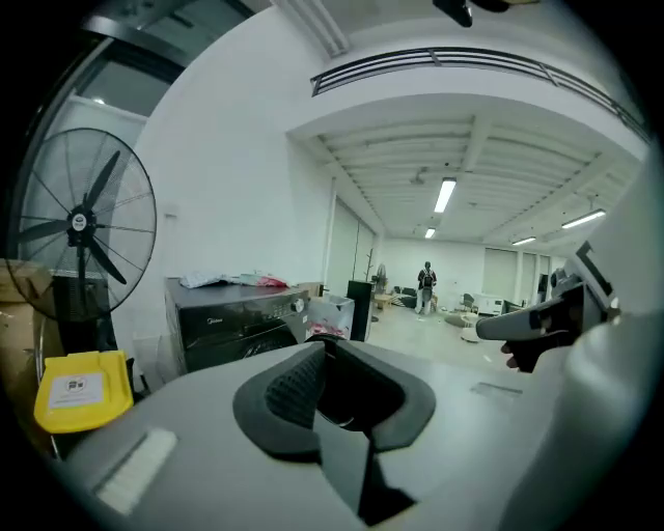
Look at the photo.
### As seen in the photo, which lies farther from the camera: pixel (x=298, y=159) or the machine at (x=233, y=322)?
Pixel (x=298, y=159)

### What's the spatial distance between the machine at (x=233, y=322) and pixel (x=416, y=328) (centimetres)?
Approx. 374.4 centimetres

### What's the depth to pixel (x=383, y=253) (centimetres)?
Approx. 592.0 centimetres

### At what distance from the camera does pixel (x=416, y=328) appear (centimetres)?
Approx. 315.6 centimetres

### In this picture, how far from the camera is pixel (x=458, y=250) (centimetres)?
Approx. 479.3 centimetres

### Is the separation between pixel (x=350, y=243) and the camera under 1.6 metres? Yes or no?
No

